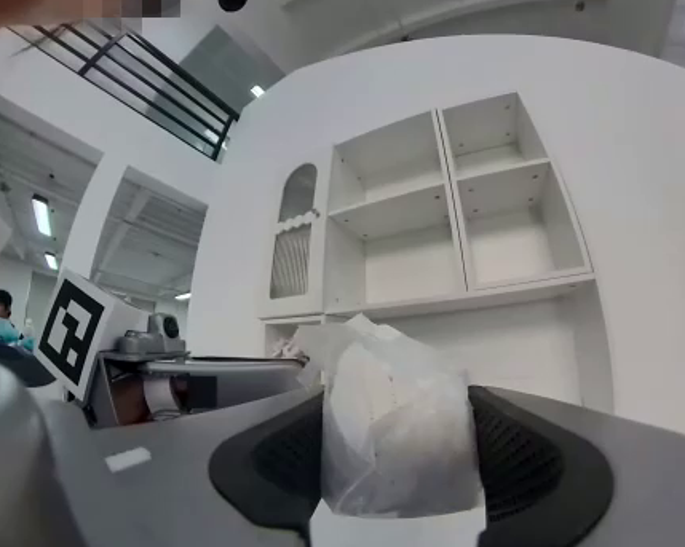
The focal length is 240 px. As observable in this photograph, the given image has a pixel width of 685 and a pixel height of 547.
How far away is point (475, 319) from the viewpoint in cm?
66.9

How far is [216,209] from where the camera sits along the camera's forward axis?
2.002 m

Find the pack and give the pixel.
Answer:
(388, 445)

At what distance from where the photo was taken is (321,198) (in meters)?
0.825

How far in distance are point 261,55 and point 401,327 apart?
4.044 meters

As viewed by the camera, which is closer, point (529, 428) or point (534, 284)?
point (529, 428)

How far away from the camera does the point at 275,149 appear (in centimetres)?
169.9

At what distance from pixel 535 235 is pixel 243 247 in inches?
61.00

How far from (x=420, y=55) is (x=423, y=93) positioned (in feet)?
1.585

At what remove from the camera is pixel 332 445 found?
3.68 inches

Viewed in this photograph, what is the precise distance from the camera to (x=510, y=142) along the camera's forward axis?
0.705 metres

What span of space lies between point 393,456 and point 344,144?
3.185 ft

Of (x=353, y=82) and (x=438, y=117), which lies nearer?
(x=438, y=117)

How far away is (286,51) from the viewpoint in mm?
2782

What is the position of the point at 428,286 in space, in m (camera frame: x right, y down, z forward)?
(0.293, 0.047, 0.791)

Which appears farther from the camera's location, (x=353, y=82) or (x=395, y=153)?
(x=353, y=82)

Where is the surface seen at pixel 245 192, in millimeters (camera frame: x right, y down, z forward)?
(-738, -585, 1757)

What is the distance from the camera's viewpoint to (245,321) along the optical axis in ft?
4.405
